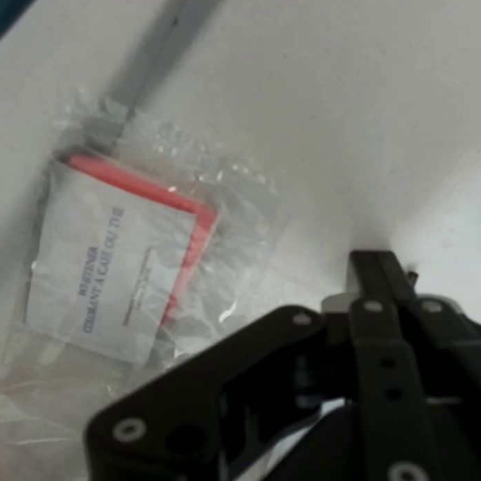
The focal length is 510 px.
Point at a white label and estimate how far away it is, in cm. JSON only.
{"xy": [113, 243], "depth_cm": 15.3}
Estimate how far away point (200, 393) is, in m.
0.09
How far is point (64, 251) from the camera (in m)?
0.15
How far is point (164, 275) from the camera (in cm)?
15.8
